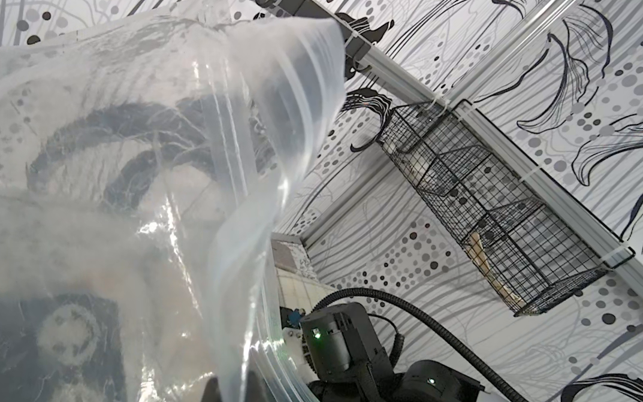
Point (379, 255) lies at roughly 95.7 centimetres from the camera.
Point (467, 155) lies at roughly 85.3 centimetres from the camera.
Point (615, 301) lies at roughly 74.8 centimetres from the camera.
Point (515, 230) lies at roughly 78.6 centimetres from the camera.
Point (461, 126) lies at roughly 87.5 centimetres from the camera.
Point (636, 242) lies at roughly 74.1 centimetres from the camera.
